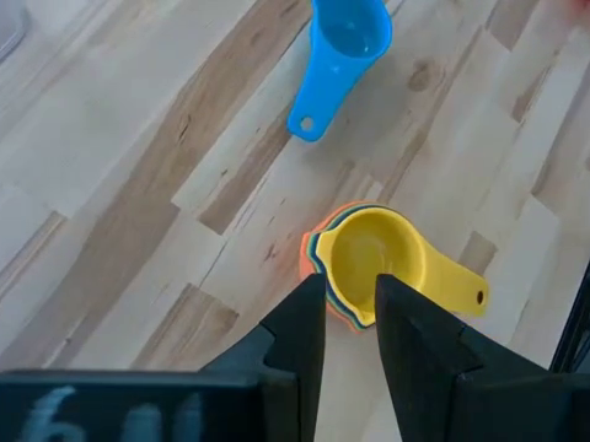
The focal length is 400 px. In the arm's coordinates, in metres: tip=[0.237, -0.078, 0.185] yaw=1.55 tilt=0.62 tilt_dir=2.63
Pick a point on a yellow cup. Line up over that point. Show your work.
Yellow cup: at (374, 244)
Where the gripper would land: (247, 297)
Gap right in the picture ≈ 0.082 m
Gap up in the picture ≈ 0.037 m
Picture right, in the arm's axes = (cos(yaw), sin(yaw)) = (cos(1.55), sin(1.55)) = (0.021, 1.000)
Picture up, in the arm's axes = (-sin(yaw), cos(yaw)) = (-1.000, 0.021)
Move = gap right · picture right + gap up · picture up = 0.082 · (0.021, 1.000) + 0.037 · (-1.000, 0.021) = (-0.035, 0.083) m
Goal = tip + move = (0.237, -0.078) + (-0.035, 0.083) = (0.202, 0.005) m
Length of the move = √((-0.035)² + 0.083²) = 0.090 m
Lined up already (within 0.02 m)? 0.090 ≥ 0.02, so no
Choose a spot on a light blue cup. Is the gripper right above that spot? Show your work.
Light blue cup: at (353, 23)
Where the gripper would land: (247, 297)
Gap right in the picture ≈ 0.075 m
Gap up in the picture ≈ 0.224 m
Picture right, in the arm's axes = (cos(yaw), sin(yaw)) = (cos(1.55), sin(1.55)) = (0.021, 1.000)
Picture up, in the arm's axes = (-sin(yaw), cos(yaw)) = (-1.000, 0.021)
Move = gap right · picture right + gap up · picture up = 0.075 · (0.021, 1.000) + 0.224 · (-1.000, 0.021) = (-0.222, 0.080) m
Goal = tip + move = (0.237, -0.078) + (-0.222, 0.080) = (0.015, 0.002) m
Length of the move = √((-0.222)² + 0.080²) = 0.236 m
Lined up (within 0.02 m)? 0.236 ≥ 0.02, so no
